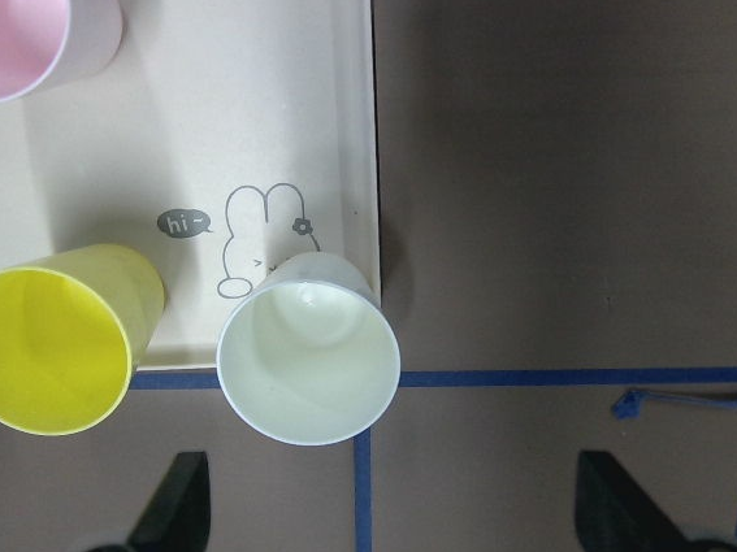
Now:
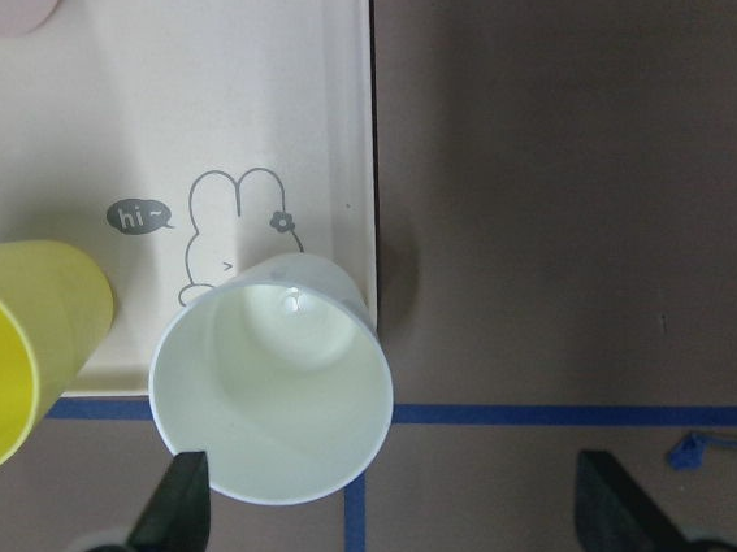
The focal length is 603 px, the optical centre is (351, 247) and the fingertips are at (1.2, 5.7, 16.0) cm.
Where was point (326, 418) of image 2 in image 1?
[345, 382]
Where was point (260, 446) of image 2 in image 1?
[293, 403]
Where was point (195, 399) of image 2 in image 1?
[245, 369]
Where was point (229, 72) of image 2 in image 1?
[258, 107]
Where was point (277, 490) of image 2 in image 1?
[308, 435]
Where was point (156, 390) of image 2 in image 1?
[221, 363]
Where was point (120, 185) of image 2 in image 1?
[168, 198]
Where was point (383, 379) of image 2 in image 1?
[392, 349]
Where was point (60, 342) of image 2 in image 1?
[139, 327]
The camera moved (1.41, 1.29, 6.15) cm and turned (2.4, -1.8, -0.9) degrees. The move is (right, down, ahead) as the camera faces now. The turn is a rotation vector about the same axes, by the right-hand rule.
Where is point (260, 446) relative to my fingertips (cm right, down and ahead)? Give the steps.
Match in image 1: (293, 403)
Lens distortion: small
With the camera's turn undone = (293, 403) rotated by (-2.4, 1.8, 0.9) degrees = (309, 429)
Shift in x = 309 - 260 = 49 px
Pixels from centre = 309 - 351 = -42 px
Depth = (focal length * move right - pixels from centre * move ahead) / shift = (603 * 1.41 - (-42) * 6.15) / 49 = (850.23 - (-258.3)) / 49 = 1108.53 / 49 = 22.6 cm
Right of the camera = (x - centre x) * depth / focal length = (260 - 351) * 22.6 / 603 = -3.4 cm
Down from the camera = (y - centre y) * depth / focal length = (446 - 247) * 22.6 / 603 = 7.5 cm
From the fingertips = (right, down, depth) - fingertips = (-3.4, 7.5, 22.6) - (1.2, 5.7, 16.0) = (-4.6, 1.8, 6.6) cm
Would the fingertips close on that exact spot? no
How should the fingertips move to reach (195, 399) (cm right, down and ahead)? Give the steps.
Match in image 1: (245, 369)
Lens distortion: small
With the camera's turn undone = (245, 369) rotated by (-2.4, 1.8, 0.9) degrees = (261, 393)
Shift in x = 261 - 195 = 66 px
Pixels from centre = 261 - 351 = -90 px
Depth = (focal length * move right - pixels from centre * move ahead) / shift = (603 * 1.41 - (-90) * 6.15) / 66 = (850.23 - (-553.5)) / 66 = 1403.73 / 66 = 21.3 cm
Right of the camera = (x - centre x) * depth / focal length = (195 - 351) * 21.3 / 603 = -5.5 cm
Down from the camera = (y - centre y) * depth / focal length = (399 - 247) * 21.3 / 603 = 5.4 cm
From the fingertips = (right, down, depth) - fingertips = (-5.5, 5.4, 21.3) - (1.2, 5.7, 16.0) = (-6.7, -0.3, 5.3) cm
Would the fingertips close on that exact spot? no
